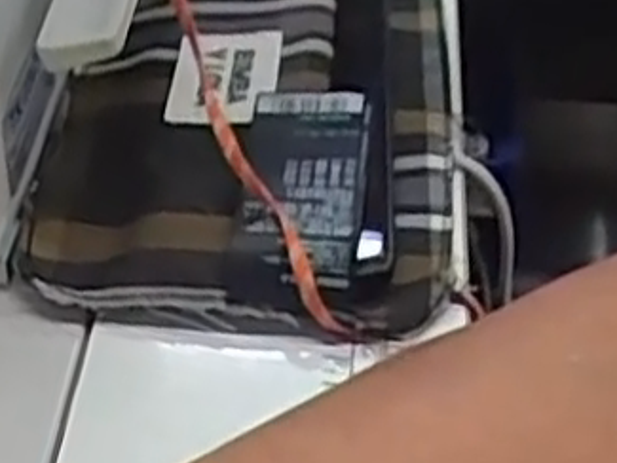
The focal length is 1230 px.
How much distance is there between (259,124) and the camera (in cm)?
39.2

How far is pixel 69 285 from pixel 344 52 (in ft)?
0.423

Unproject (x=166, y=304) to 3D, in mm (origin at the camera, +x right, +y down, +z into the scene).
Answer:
(-40, 20, 343)

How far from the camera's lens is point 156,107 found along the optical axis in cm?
40.2

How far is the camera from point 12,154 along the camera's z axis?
0.355 metres

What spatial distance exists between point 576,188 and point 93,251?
0.849 meters

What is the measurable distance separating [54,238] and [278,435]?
0.434 ft

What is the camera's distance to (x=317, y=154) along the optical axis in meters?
0.372

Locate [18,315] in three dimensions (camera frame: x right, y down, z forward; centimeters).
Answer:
(-8.3, 2.4, 34.5)

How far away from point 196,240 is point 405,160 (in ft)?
0.266

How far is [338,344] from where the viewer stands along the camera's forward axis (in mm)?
343

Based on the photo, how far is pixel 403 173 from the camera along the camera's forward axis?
0.396m

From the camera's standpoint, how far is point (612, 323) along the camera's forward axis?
275 mm

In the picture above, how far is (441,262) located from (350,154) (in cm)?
4.3

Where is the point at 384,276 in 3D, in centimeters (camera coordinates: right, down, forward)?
(2.2, 1.3, 35.7)

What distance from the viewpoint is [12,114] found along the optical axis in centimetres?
35.5

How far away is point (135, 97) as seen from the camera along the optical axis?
1.341ft

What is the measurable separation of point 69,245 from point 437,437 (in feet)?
0.500

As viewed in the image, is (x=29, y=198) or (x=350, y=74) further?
(x=350, y=74)
